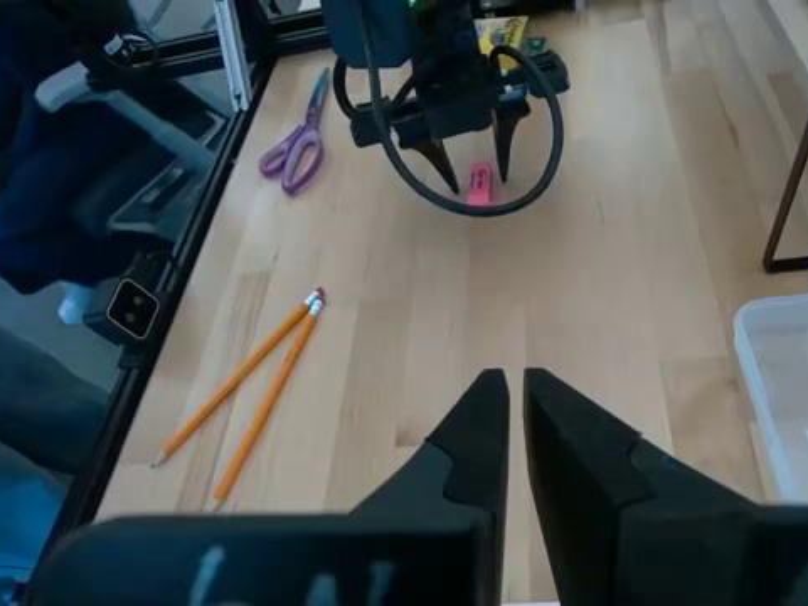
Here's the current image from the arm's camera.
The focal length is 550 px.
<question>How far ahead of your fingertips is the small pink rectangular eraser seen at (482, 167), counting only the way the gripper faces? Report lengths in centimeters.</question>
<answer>43.9cm</answer>
